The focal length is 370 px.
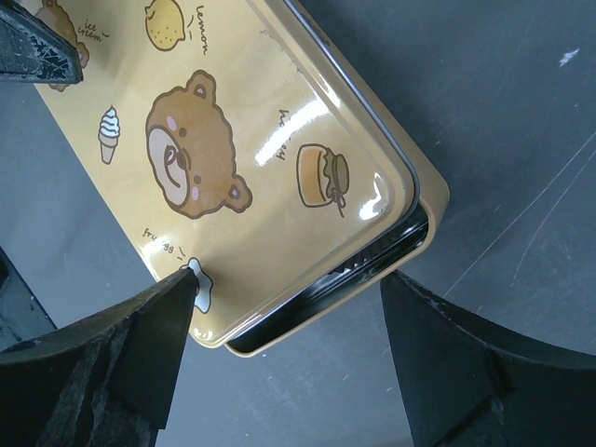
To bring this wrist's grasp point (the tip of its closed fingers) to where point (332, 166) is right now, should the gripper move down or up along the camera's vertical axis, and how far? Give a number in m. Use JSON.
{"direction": "up", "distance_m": 0.039}

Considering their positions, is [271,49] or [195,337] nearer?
[271,49]

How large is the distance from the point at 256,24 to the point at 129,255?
7.96 inches

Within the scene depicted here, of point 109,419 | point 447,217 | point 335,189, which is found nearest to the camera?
point 109,419

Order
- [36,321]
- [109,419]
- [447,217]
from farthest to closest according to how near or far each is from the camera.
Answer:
[36,321] → [447,217] → [109,419]

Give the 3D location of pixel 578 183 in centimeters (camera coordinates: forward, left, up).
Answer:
(13.8, -10.7, 1.6)

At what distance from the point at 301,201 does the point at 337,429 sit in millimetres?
167

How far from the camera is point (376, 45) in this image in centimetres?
15.6

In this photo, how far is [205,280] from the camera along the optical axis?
0.148m

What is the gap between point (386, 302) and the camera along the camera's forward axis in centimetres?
14.2

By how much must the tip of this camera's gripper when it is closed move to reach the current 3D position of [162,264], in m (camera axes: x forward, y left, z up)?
(0.007, 0.055, 0.004)

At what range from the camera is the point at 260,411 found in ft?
0.806

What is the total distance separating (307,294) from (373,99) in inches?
3.39

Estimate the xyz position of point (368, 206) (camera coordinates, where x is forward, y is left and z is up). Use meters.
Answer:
(0.112, -0.021, 0.006)

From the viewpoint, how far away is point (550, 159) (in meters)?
0.140

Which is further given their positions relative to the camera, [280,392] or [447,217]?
[280,392]

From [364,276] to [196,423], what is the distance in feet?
0.743

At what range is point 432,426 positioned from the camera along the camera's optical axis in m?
0.095

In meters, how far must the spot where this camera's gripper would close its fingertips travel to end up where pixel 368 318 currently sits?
0.066

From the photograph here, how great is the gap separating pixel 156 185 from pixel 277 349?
0.129m

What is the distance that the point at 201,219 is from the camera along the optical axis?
0.142 metres

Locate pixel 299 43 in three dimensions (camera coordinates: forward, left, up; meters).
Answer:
(0.112, 0.000, 0.057)

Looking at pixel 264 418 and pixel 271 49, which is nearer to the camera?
pixel 271 49

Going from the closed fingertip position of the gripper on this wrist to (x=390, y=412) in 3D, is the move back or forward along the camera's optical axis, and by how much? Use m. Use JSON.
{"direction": "forward", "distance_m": 0.052}

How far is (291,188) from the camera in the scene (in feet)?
0.399

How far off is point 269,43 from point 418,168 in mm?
66

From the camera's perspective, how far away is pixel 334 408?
0.217 m
